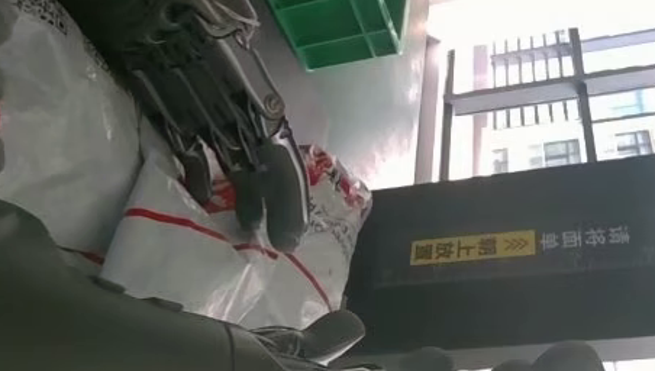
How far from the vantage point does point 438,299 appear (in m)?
0.42

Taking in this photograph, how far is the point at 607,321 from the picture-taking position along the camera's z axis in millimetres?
365

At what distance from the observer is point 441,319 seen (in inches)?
16.26

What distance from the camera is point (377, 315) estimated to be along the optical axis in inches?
17.14

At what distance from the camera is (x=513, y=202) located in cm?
44.6

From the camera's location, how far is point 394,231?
0.47 m

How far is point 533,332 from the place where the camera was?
14.98 inches

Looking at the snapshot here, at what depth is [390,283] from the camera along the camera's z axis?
446mm

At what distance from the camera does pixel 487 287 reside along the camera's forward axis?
412mm

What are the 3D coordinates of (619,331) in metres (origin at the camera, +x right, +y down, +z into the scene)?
(0.180, 0.090, 0.359)
